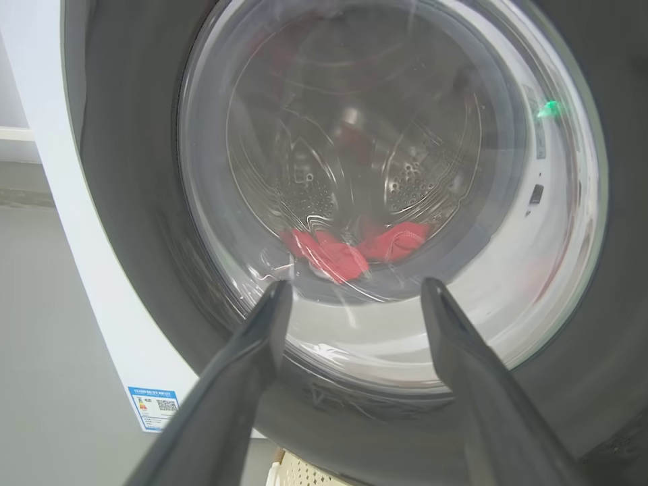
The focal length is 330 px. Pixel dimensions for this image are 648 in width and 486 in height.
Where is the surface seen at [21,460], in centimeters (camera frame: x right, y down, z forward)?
(-49.4, 35.4, 53.3)

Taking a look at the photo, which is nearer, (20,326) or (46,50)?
(46,50)

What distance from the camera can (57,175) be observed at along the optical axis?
0.34 m

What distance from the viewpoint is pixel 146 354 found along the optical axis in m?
0.46

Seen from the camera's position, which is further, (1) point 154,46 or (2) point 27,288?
(2) point 27,288

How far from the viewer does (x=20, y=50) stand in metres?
0.29

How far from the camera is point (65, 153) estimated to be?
32.9 cm

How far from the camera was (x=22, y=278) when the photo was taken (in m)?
0.92

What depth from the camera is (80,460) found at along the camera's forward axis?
538 mm

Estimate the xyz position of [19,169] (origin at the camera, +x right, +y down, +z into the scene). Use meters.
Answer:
(-1.099, -0.268, 1.263)

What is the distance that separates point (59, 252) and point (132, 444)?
28.36 inches

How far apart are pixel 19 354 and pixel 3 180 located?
79.3cm

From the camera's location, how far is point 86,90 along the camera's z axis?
0.858 feet

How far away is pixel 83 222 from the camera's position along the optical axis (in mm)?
364

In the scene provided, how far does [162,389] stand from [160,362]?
0.06 metres

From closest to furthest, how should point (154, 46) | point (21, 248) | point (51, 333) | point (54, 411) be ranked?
point (154, 46) < point (54, 411) < point (51, 333) < point (21, 248)

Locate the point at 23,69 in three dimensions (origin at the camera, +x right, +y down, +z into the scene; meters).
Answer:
(-0.259, -0.150, 0.300)

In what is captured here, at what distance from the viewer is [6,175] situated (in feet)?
4.01

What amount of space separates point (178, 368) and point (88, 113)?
1.128ft

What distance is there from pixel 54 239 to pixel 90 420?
72.4 cm

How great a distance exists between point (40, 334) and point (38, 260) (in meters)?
0.32

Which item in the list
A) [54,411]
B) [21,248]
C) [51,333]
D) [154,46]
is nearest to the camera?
[154,46]

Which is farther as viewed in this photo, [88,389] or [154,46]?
[88,389]
